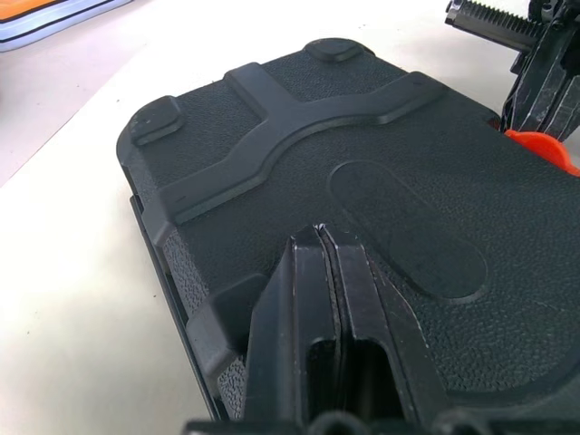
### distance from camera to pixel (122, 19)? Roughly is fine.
279 millimetres.

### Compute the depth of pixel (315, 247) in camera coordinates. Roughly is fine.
79 millimetres.

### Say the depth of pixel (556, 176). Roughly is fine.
122 millimetres.

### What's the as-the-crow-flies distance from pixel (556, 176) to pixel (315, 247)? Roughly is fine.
100 millimetres.

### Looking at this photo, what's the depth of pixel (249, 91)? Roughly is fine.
177 millimetres.

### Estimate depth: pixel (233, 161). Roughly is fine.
145 millimetres.

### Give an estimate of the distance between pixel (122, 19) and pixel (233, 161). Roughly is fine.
220 millimetres.

